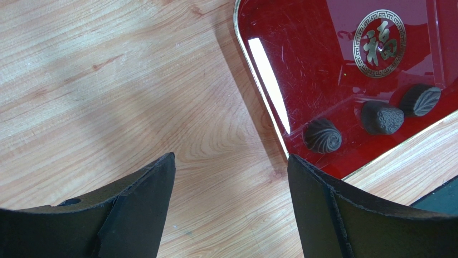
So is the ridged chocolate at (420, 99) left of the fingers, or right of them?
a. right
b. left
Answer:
a
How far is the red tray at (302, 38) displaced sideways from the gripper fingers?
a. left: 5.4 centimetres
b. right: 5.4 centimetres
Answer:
b
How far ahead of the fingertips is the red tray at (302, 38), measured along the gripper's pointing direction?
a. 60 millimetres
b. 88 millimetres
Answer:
b
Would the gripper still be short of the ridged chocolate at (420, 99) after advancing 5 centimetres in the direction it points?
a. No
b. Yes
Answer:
b
